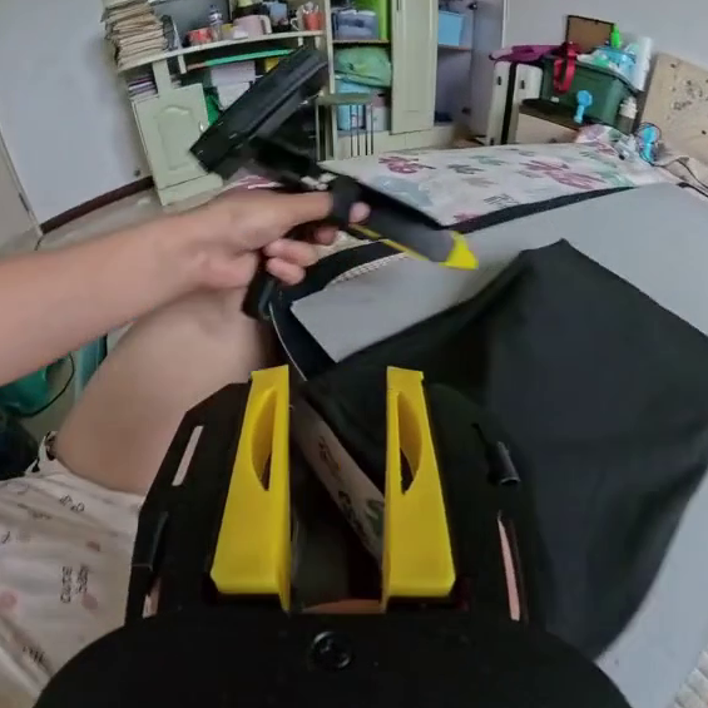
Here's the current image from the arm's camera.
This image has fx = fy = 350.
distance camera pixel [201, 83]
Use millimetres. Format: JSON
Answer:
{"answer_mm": 1828}
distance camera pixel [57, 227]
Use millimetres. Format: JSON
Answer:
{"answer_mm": 2253}
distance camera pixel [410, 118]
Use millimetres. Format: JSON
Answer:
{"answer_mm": 2707}
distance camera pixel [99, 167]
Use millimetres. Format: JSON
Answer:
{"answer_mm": 2198}
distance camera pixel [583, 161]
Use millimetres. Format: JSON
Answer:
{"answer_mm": 1078}
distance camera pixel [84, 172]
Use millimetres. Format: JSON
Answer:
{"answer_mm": 2153}
